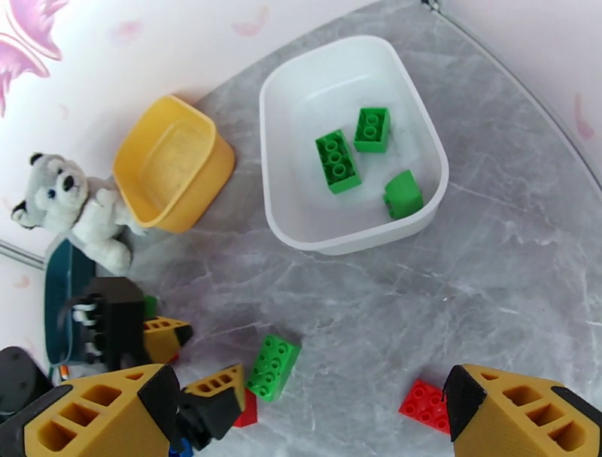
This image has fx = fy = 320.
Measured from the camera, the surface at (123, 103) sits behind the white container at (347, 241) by 21.1 centimetres.
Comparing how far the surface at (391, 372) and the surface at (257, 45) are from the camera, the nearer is the surface at (391, 372).
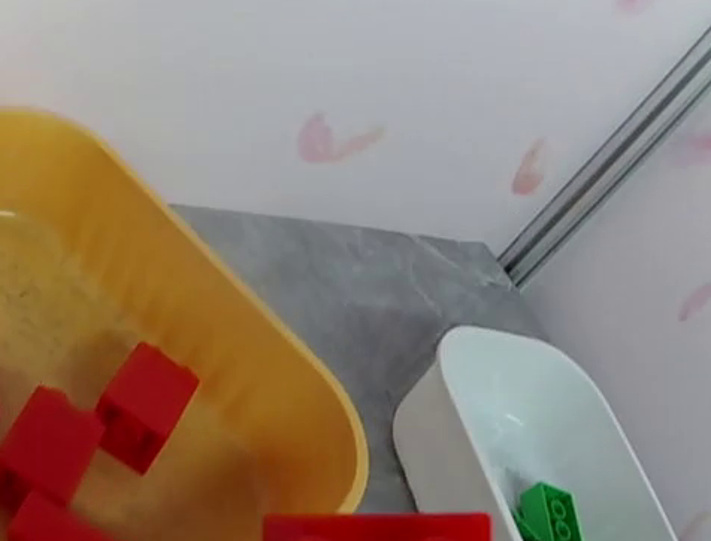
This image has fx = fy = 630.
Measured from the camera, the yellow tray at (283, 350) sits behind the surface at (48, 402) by 5.8 centimetres.
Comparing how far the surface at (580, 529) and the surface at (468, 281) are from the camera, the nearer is the surface at (580, 529).
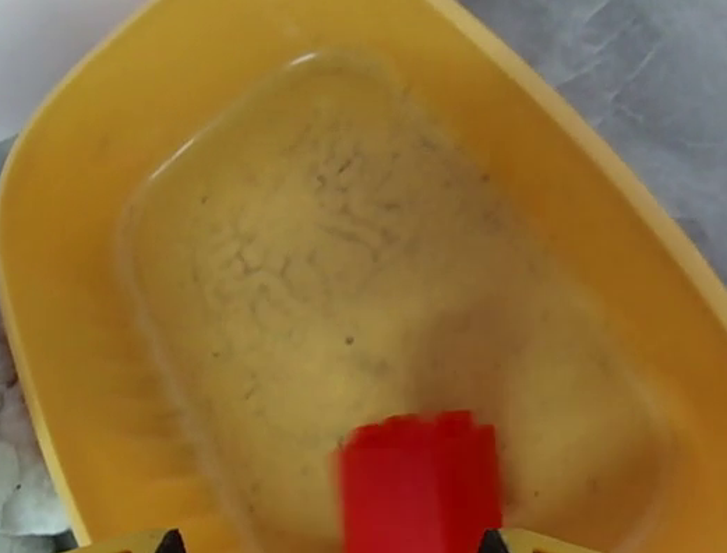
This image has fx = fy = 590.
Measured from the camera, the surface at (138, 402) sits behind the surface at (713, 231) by 2.6 centimetres.
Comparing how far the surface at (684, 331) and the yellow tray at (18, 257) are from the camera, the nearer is the surface at (684, 331).
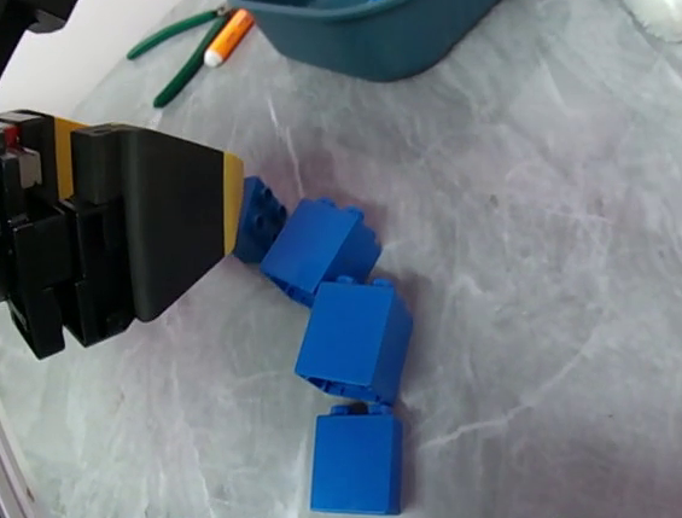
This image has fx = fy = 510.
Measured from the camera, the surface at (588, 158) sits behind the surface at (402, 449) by 3.0 centimetres.
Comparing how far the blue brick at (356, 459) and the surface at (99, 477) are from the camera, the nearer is the blue brick at (356, 459).
